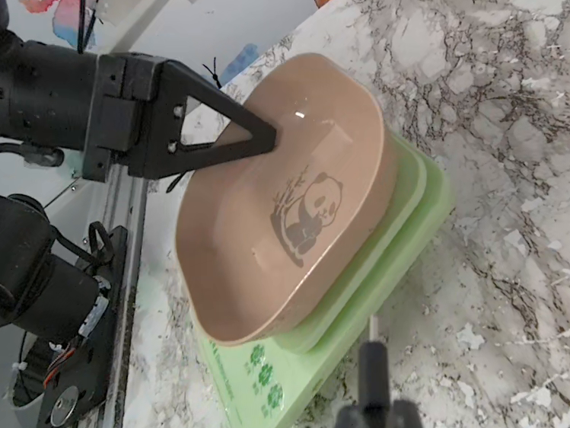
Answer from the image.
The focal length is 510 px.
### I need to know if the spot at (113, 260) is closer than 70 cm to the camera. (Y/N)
Y.

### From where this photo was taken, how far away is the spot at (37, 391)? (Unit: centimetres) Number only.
52.4

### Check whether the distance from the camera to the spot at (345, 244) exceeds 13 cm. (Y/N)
Y.

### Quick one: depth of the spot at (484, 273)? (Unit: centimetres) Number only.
29.2

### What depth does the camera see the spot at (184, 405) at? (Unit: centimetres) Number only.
40.4

